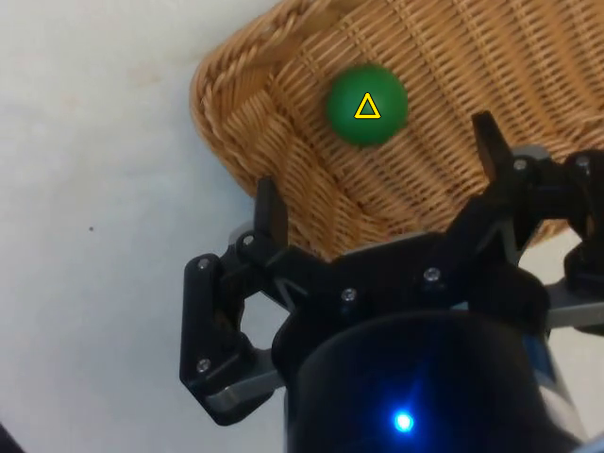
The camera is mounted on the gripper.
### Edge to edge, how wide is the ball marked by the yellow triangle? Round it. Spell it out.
Four centimetres.

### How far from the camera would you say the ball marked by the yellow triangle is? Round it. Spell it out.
Thirty-one centimetres.

